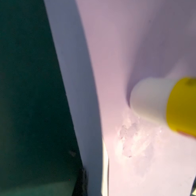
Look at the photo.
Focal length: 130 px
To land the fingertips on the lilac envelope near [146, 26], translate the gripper 3 cm to the right, 8 cm up and 1 cm forward.
